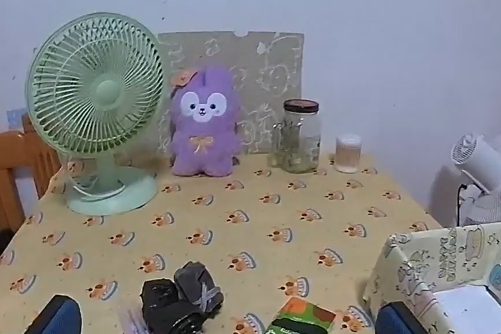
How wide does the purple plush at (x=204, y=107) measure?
Best guess: 130mm.
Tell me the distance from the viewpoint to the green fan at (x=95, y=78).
Looks like 446mm.
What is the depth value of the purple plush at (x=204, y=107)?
The depth is 682mm.
